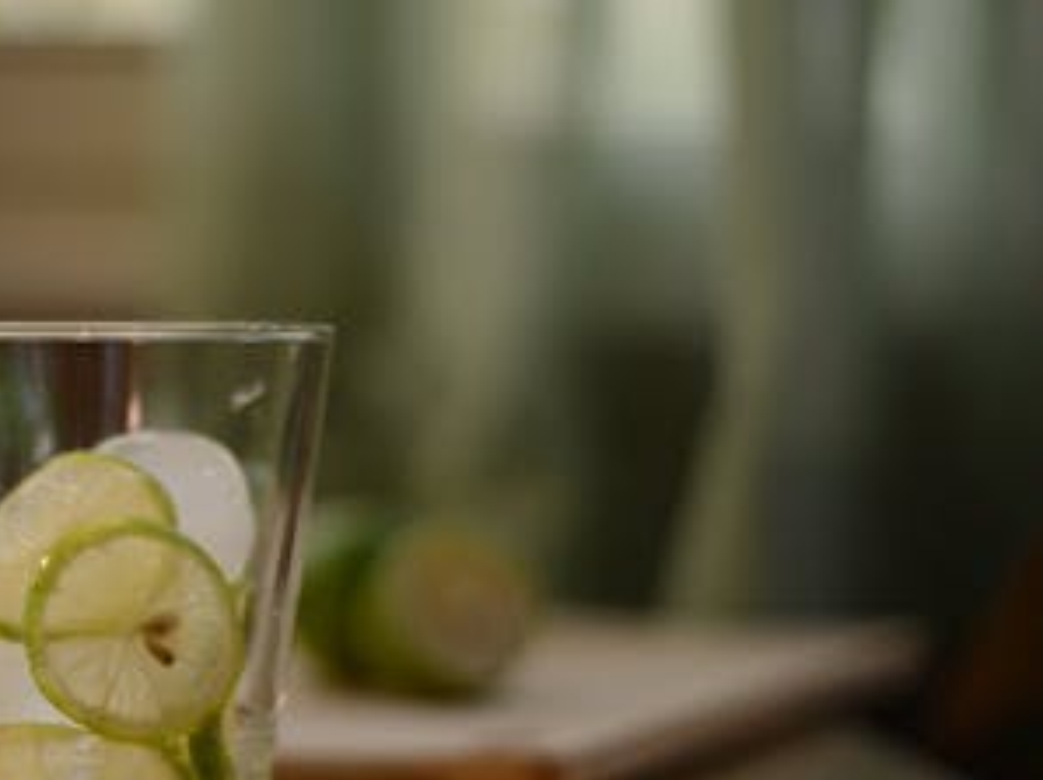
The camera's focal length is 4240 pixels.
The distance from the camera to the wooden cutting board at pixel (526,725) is 1.138 meters.
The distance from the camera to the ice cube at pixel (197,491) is 0.847 meters.
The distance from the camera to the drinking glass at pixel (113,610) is 0.819 meters.
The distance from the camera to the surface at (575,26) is 1.564 meters.
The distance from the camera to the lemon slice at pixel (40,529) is 0.834 meters.
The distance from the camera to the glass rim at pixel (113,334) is 0.842 meters.
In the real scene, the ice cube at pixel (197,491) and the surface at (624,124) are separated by 0.756 meters, point to point.
